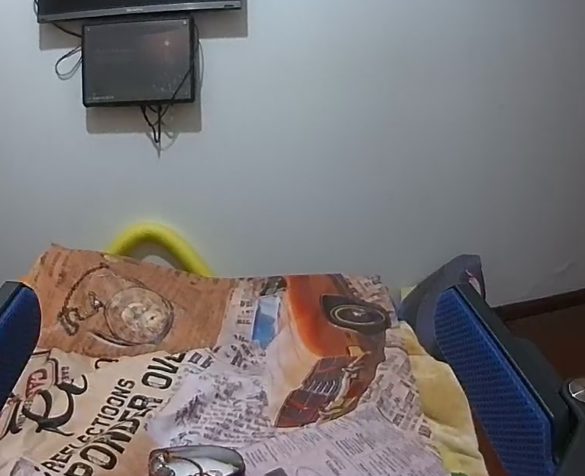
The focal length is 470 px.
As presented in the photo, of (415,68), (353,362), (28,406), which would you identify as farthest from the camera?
(415,68)

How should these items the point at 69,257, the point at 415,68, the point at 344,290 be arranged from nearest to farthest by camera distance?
the point at 69,257 < the point at 344,290 < the point at 415,68

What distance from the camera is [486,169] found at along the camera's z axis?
69.12 inches

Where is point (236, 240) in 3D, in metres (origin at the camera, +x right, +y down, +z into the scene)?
(-0.202, 0.009, 1.704)

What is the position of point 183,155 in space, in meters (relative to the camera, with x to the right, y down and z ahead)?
(-0.378, -0.284, 1.596)

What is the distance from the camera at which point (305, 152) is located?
164.3 cm

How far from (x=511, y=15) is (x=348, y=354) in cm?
153.7

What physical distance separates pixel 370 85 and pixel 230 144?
542mm

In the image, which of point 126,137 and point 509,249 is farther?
point 509,249

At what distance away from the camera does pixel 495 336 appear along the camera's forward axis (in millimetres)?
107

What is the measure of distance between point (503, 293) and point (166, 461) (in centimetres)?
181.3

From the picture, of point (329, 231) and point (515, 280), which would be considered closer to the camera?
point (329, 231)

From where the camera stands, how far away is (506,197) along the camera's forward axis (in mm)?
1804

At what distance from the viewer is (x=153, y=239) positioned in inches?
64.33

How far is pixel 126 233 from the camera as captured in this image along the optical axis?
5.337ft

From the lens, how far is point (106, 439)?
469 mm

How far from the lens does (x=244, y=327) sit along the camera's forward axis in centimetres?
94.4

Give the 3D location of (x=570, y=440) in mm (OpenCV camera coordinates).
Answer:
(56, 42, 76)

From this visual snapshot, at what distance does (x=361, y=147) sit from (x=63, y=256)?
1.11 m

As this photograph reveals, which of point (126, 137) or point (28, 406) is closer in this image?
point (28, 406)

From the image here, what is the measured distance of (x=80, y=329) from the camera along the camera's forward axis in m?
0.77

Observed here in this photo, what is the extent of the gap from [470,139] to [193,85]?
3.473 feet

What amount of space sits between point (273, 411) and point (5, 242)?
1.49m
